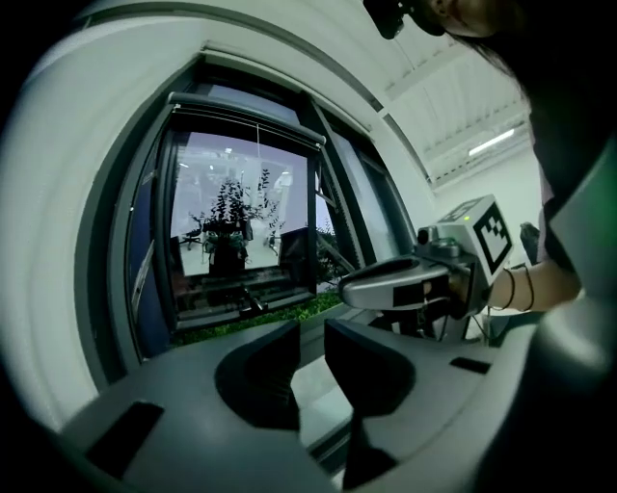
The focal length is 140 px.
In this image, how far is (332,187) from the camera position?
24.09 inches

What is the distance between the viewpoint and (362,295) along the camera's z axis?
124mm

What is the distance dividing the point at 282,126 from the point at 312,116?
0.411 metres

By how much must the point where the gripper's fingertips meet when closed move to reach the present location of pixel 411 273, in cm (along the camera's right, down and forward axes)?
(8.0, -3.0, 0.2)

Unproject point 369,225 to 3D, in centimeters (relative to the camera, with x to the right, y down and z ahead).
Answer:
(24.1, -8.7, 56.4)

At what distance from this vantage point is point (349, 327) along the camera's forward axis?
0.282ft

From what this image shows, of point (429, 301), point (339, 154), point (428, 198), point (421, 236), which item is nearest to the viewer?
point (429, 301)

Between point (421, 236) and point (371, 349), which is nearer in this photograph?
point (371, 349)

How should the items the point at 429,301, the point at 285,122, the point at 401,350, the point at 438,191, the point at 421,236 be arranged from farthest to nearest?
the point at 438,191 > the point at 285,122 > the point at 421,236 > the point at 429,301 > the point at 401,350

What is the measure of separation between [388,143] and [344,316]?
5.065 ft

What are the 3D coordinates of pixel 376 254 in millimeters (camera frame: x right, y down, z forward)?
(255, 30, 534)

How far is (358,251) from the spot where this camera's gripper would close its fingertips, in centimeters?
46.8

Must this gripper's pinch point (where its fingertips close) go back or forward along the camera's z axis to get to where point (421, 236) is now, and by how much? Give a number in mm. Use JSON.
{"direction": "forward", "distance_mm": 40}

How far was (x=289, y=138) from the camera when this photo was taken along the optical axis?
542mm

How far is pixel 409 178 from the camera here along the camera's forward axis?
1046 mm

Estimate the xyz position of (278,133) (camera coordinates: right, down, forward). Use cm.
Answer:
(-13.5, -47.4, 50.7)

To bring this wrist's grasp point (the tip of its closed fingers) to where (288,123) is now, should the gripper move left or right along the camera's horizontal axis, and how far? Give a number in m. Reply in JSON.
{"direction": "left", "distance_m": 0.101}

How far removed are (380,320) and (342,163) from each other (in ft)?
2.292

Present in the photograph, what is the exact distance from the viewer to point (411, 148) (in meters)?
1.722

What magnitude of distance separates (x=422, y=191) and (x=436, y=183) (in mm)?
3063

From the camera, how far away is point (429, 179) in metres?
2.644

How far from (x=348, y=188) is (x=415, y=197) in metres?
0.851

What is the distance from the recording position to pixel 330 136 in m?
0.652

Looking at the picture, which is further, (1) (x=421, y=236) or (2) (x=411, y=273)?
(1) (x=421, y=236)

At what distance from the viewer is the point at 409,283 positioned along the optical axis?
0.353 ft

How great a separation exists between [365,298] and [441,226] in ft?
0.411

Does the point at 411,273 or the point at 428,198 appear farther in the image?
the point at 428,198
